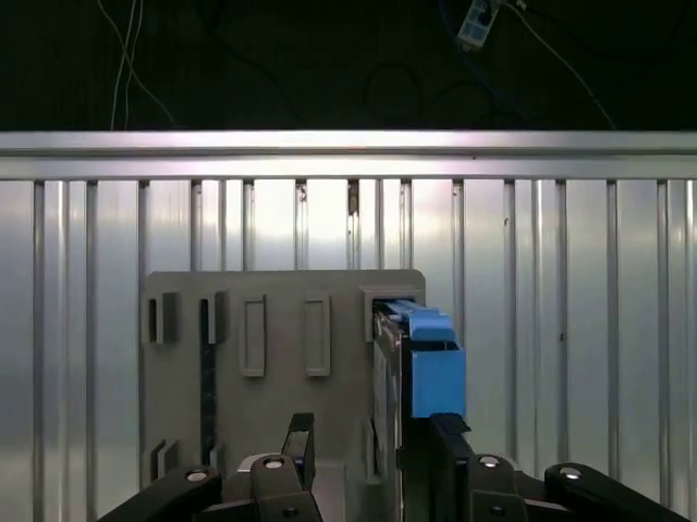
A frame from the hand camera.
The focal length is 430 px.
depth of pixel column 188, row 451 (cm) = 31.5
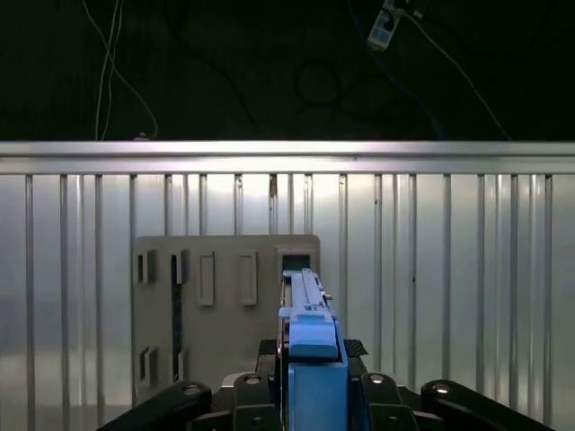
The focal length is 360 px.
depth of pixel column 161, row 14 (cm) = 123.4
